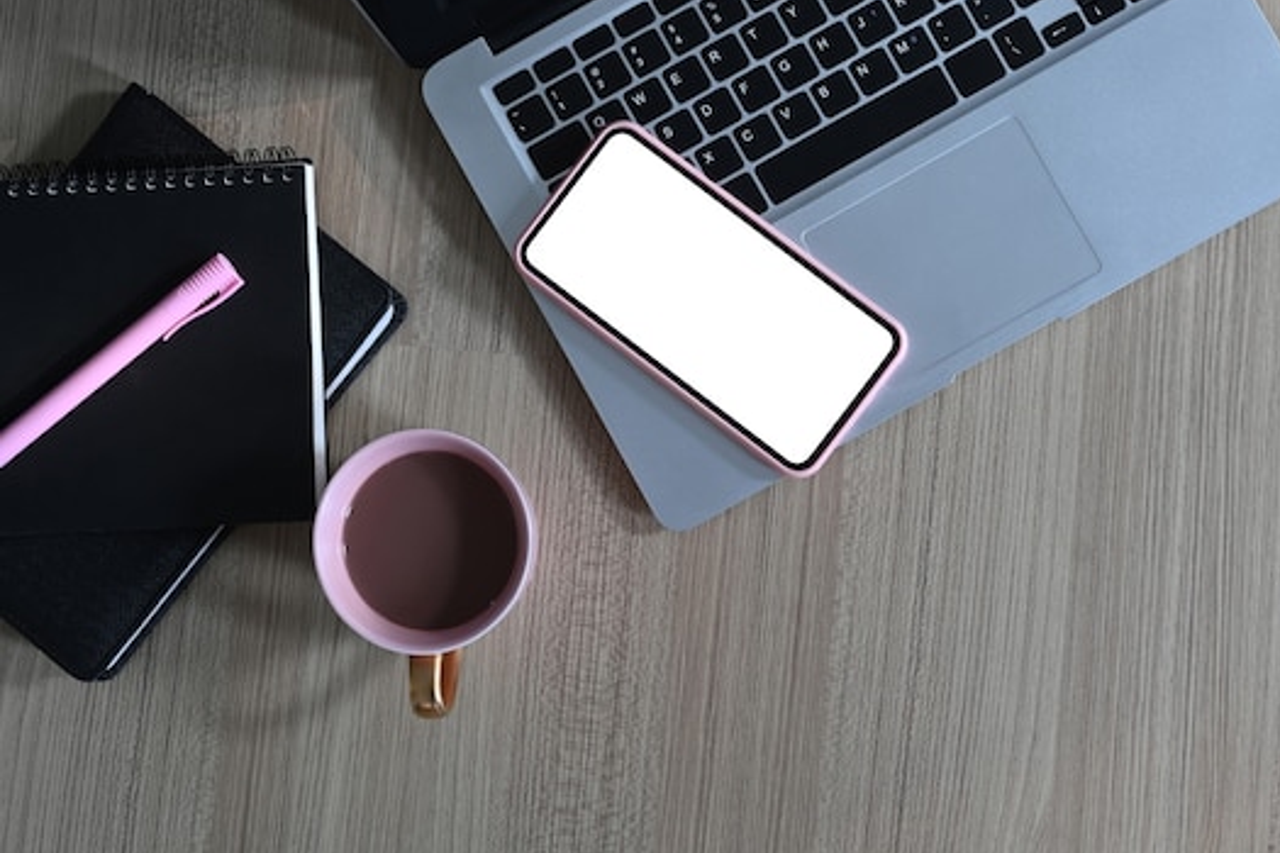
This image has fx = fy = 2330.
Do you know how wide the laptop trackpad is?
9.7 centimetres wide.
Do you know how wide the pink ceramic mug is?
9.0 centimetres wide.
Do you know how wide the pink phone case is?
7.7 centimetres wide.
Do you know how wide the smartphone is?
7.6 centimetres wide.
